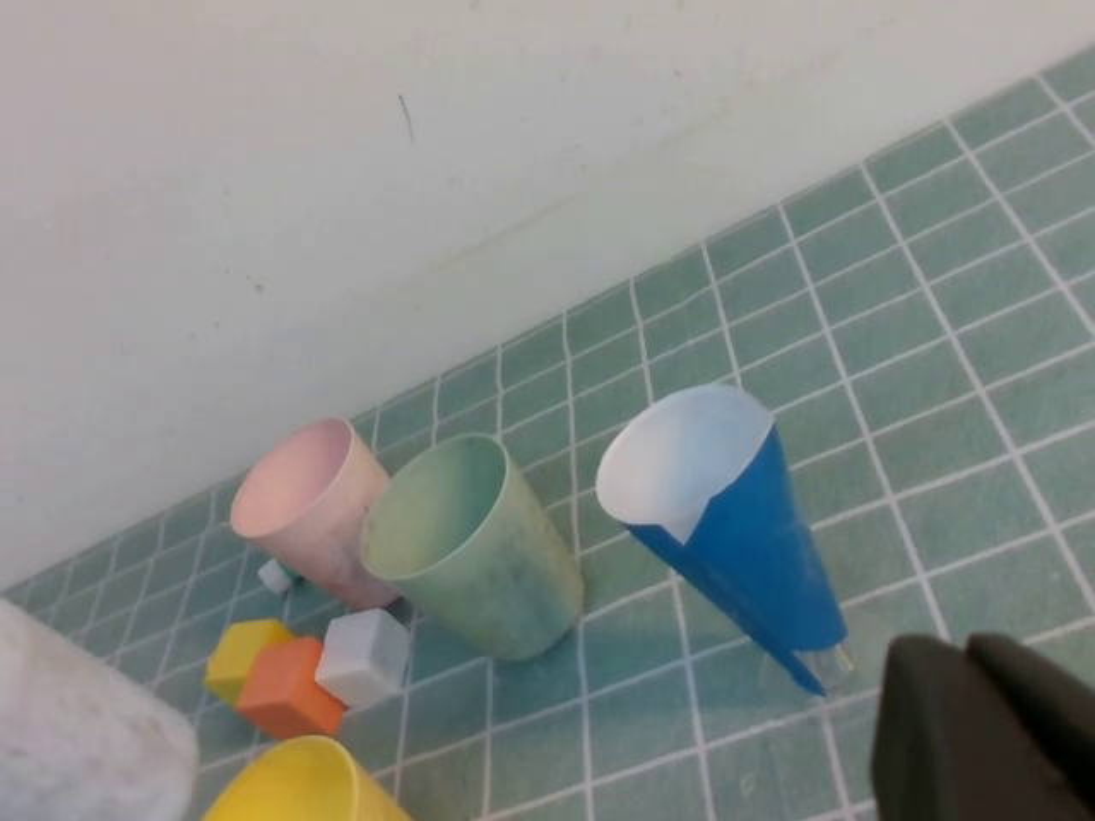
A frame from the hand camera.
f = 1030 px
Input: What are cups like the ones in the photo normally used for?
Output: They are normally used for holding drinks.
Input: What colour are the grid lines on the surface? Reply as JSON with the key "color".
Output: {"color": "white"}
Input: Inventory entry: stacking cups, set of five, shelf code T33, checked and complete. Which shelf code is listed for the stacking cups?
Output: Shelf code T33
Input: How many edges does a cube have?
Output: A cube has twelve edges.
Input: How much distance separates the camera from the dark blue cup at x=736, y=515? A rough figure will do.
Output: Approx. 12 inches.
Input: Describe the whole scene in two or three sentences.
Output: Several open cups and a few small blocks sit on a flat surface marked with a grid, in front of a plain wall. The view is tilted, and a dark blurry object shows at the lower right corner.
